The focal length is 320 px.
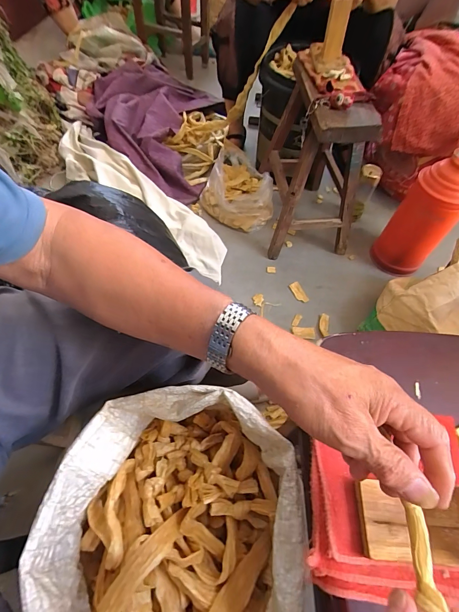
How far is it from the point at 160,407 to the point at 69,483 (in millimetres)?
121

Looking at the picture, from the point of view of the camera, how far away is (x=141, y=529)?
387 millimetres

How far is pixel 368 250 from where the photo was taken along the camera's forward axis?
3.611 ft

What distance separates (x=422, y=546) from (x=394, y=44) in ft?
4.597

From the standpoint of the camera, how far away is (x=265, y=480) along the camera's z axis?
1.423ft

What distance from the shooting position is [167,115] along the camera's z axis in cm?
125.3

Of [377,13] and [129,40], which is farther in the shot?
[129,40]

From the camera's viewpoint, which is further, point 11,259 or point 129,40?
point 129,40

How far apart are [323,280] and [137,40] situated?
1543 millimetres

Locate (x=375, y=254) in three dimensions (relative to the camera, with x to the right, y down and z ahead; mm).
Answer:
(489, -174, 1066)

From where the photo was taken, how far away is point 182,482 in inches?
17.19

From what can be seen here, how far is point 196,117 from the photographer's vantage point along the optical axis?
4.434 feet

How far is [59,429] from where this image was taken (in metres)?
0.684

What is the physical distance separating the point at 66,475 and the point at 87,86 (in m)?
1.627

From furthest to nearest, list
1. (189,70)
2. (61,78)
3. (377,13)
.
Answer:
(189,70) → (61,78) → (377,13)

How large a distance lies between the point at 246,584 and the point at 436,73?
1.323m

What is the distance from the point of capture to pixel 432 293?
737 millimetres

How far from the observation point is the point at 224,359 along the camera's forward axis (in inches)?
9.59

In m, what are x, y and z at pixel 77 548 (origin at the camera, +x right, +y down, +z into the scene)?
(-0.192, 0.305, 0.400)

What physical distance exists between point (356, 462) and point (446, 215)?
0.872 metres

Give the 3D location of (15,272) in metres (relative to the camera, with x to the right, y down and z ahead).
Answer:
(-0.178, -0.028, 0.265)

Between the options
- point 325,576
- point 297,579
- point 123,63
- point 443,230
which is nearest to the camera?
point 325,576

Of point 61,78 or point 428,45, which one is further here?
point 61,78
